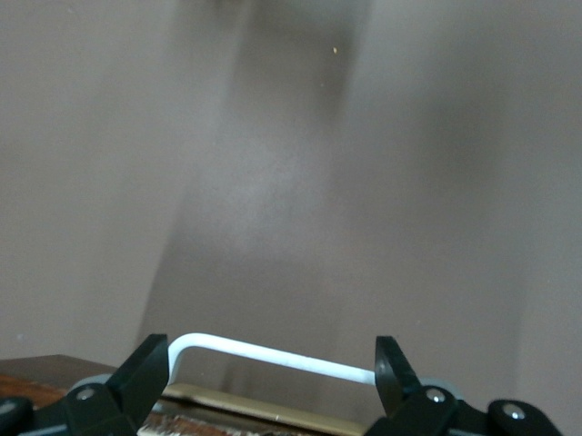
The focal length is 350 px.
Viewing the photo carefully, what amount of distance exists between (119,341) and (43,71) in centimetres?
29.9

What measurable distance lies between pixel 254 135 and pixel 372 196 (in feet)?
0.447

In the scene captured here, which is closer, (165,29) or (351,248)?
(351,248)

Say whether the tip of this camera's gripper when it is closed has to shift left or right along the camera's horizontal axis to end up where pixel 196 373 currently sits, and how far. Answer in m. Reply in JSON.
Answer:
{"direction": "left", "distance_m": 0.078}

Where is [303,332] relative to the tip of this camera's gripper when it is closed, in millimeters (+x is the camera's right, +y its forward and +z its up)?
(19, 163, -41)

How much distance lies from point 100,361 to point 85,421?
0.272 m

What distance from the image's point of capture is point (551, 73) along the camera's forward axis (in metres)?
0.387

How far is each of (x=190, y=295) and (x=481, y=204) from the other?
0.302 meters

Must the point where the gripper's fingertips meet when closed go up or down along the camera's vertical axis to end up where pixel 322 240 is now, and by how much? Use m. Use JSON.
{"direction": "up", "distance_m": 0.044}

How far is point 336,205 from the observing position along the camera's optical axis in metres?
0.352

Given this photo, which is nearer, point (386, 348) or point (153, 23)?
point (386, 348)

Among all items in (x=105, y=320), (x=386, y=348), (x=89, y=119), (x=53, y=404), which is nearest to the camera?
(x=53, y=404)

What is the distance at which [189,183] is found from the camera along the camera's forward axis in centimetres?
35.4

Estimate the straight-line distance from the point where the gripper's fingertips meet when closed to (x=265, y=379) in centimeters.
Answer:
17.5

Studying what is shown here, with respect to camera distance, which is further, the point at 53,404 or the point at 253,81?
the point at 253,81

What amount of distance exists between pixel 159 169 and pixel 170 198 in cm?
3.3

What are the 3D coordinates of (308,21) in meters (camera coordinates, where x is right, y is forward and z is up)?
(0.017, 0.393, 0.226)

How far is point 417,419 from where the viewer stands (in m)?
0.091

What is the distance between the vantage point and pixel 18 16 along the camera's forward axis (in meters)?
0.388

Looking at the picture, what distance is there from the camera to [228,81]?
37.7 cm

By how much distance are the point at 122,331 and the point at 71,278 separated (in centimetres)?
7.2

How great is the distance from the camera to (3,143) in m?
0.359

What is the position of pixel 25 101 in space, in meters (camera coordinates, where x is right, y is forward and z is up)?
(-0.283, 0.368, 0.127)

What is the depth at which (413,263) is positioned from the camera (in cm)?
34.2

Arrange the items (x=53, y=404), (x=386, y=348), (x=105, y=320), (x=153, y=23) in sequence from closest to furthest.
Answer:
(x=53, y=404) < (x=386, y=348) < (x=105, y=320) < (x=153, y=23)

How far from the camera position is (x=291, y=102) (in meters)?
0.373

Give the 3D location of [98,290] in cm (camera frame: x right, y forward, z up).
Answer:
(-18.5, 33.2, -6.5)
